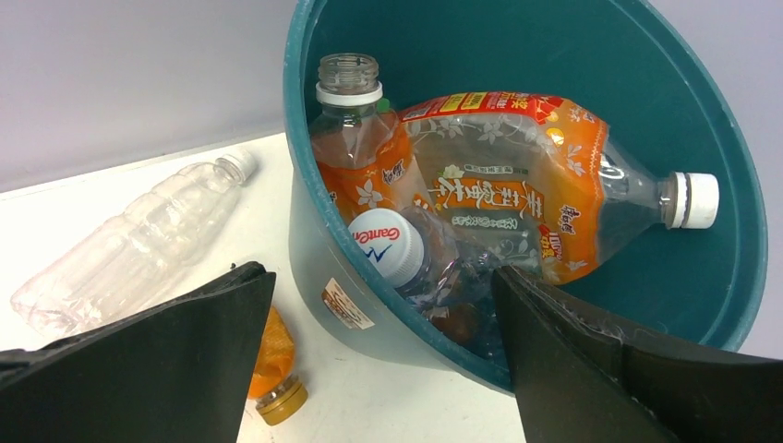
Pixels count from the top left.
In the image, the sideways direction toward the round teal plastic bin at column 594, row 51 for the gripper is right.
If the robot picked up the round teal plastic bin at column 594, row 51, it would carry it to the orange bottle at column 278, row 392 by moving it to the left in the frame.
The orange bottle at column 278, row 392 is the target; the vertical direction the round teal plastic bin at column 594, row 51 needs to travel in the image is down.
